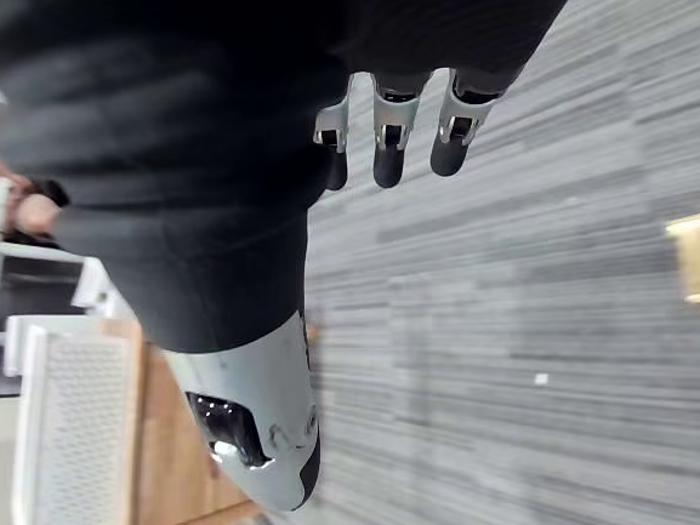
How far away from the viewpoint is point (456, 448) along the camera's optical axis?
0.688 metres

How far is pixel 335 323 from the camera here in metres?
0.977

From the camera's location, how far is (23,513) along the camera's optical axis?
54.6 cm

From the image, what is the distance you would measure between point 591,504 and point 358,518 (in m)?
0.528

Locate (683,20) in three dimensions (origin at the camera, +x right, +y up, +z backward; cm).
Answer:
(45.1, 32.8, -49.2)

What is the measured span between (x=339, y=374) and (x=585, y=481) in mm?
558

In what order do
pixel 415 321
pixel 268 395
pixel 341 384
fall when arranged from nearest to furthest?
pixel 268 395
pixel 415 321
pixel 341 384

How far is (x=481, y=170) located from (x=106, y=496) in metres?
0.890

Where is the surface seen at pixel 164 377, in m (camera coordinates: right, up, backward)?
(-0.353, -0.219, -0.694)

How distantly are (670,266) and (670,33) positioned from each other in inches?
12.60

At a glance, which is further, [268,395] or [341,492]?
[341,492]

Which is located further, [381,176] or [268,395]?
[381,176]

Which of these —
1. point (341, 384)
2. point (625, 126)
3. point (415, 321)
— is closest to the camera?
point (625, 126)

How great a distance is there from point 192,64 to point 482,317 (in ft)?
2.272

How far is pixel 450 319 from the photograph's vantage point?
2.360 ft

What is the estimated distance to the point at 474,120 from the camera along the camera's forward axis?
0.501 ft

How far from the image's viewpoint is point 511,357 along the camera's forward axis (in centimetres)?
62.6

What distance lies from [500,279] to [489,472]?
33.5 cm

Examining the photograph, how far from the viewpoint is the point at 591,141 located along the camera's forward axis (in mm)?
565

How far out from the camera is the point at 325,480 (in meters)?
0.955

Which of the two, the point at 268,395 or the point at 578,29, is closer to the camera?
the point at 268,395

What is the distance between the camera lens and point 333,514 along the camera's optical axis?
3.027 ft

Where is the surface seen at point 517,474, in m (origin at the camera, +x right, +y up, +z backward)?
(0.274, -0.348, -0.603)
